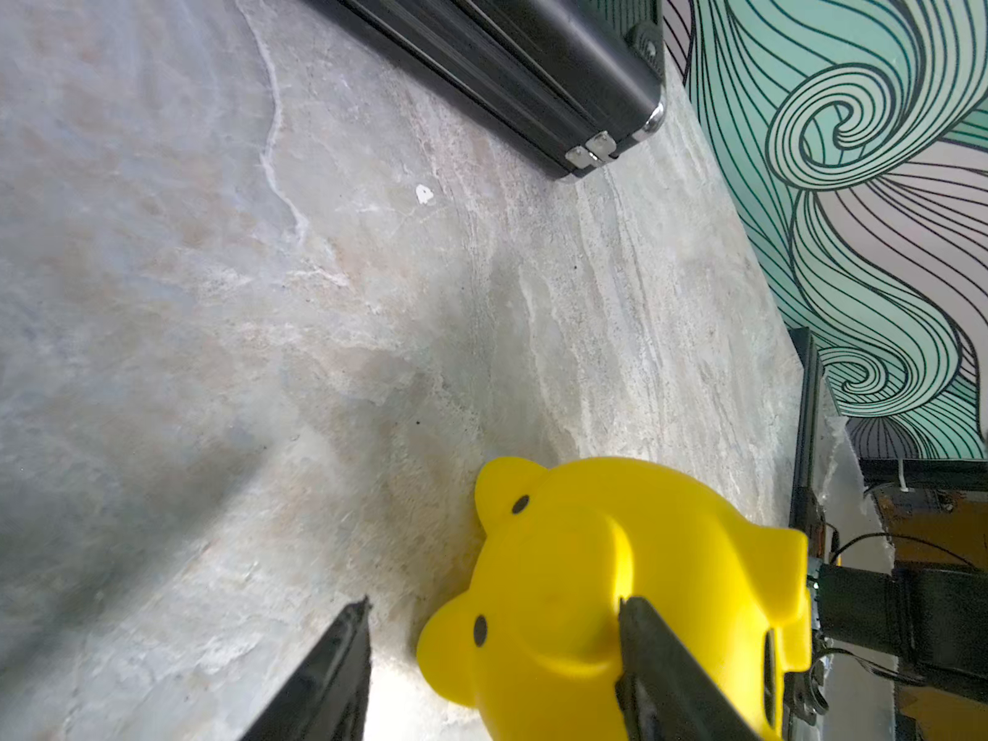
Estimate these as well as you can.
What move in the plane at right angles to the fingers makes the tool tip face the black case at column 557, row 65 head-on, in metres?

0.027 m right; 0.118 m up

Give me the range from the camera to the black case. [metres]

0.167 m

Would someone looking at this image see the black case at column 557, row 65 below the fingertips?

no

